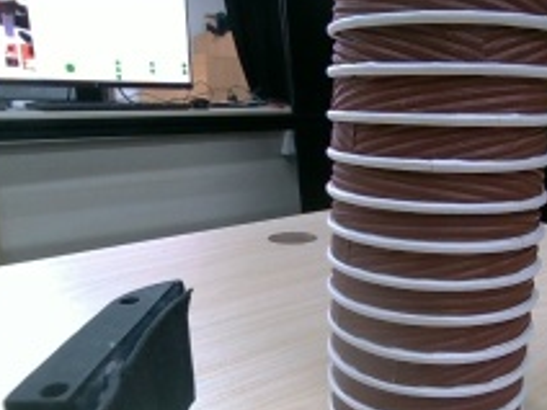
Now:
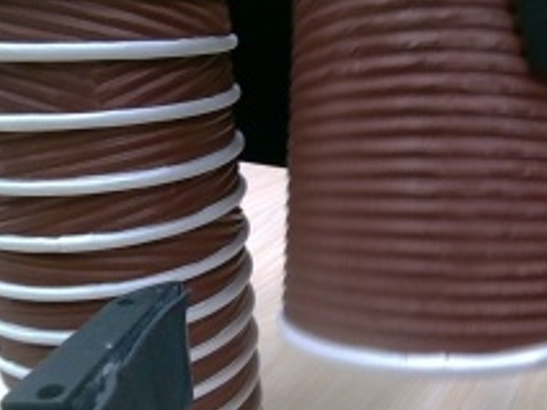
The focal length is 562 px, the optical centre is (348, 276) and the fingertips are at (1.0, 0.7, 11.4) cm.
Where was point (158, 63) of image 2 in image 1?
[526, 32]
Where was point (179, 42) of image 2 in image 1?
[543, 18]
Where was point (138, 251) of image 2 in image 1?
[483, 180]
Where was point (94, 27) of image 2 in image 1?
[493, 0]
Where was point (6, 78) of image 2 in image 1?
[422, 36]
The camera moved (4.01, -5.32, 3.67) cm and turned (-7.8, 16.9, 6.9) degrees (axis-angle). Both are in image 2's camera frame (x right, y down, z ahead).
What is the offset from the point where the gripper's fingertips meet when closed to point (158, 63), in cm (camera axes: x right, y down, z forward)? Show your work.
Same point in image 1: (526, 32)
Lens distortion: small
With the camera's turn undone = (526, 32) rotated by (7.8, -16.9, -6.9) degrees = (325, -63)
Parallax in x = 325 - 158 = 167 px
Pixels from centre = 325 - 348 = -23 px
Depth = (focal length * move right - pixels from centre * move ahead) / parallax = (562 * 4.01 - (-23) * 3.67) / 167 = (2253.62 - (-84.41)) / 167 = 2338.03 / 167 = 14.0 cm
Right of the camera = (x - centre x) * depth / focal length = (158 - 348) * 14.0 / 562 = -4.7 cm
Down from the camera = (y - centre y) * depth / focal length = (63 - 276) * 14.0 / 562 = -5.3 cm
From the fingertips = (right, down, depth) - fingertips = (-4.7, -5.3, 14.0) - (1.0, 0.7, 11.4) = (-5.7, -6.0, 2.6) cm
If I closed now, would that point be between the fingertips? no
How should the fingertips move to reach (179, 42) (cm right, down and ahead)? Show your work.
Same point in image 1: (543, 18)
Lens distortion: small
With the camera's turn undone = (543, 18) rotated by (7.8, -16.9, -6.9) degrees = (341, -78)
Parallax in x = 341 - 179 = 162 px
Pixels from centre = 341 - 348 = -7 px
Depth = (focal length * move right - pixels from centre * move ahead) / parallax = (562 * 4.01 - (-7) * 3.67) / 162 = (2253.62 - (-25.69)) / 162 = 2279.31 / 162 = 14.1 cm
Right of the camera = (x - centre x) * depth / focal length = (179 - 348) * 14.1 / 562 = -4.2 cm
Down from the camera = (y - centre y) * depth / focal length = (42 - 276) * 14.1 / 562 = -5.9 cm
From the fingertips = (right, down, depth) - fingertips = (-4.2, -5.9, 14.1) - (1.0, 0.7, 11.4) = (-5.2, -6.6, 2.7) cm
If I closed now, would that point be between the fingertips? no
